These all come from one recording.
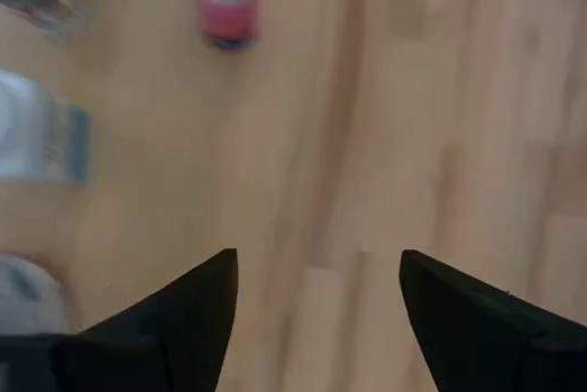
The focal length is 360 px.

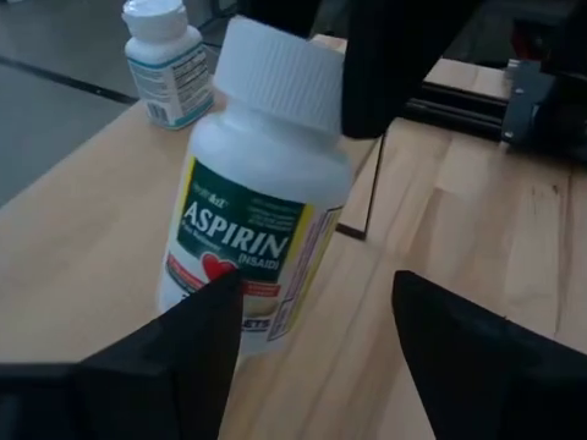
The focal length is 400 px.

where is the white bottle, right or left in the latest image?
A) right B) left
B)
